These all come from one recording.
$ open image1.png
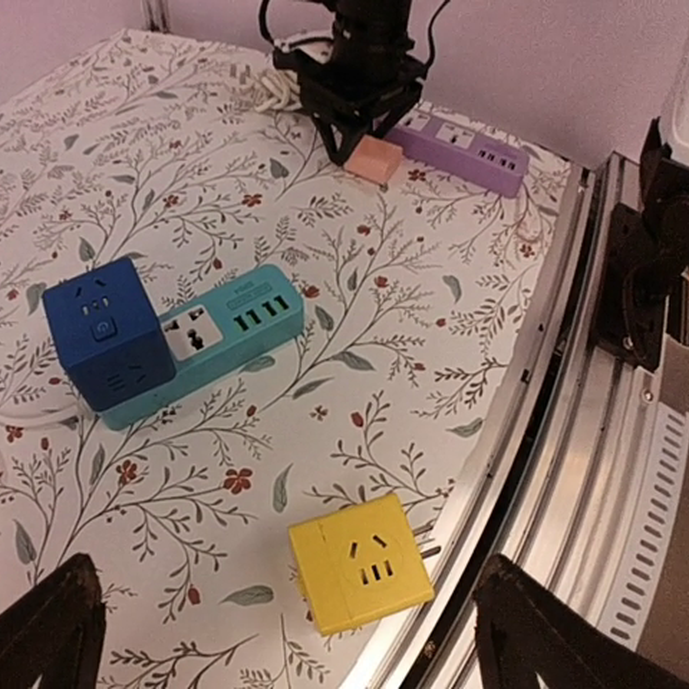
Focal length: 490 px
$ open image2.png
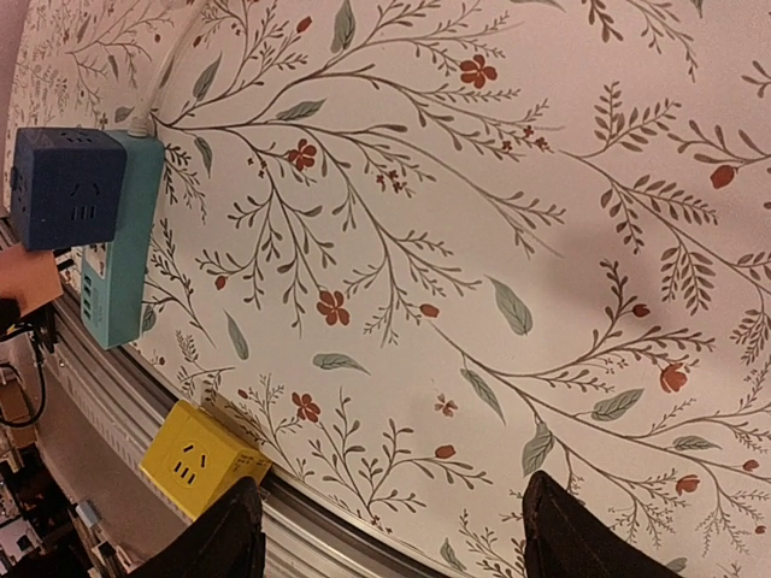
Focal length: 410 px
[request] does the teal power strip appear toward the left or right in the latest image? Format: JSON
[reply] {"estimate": "left"}
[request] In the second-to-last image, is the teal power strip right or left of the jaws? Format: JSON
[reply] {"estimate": "left"}
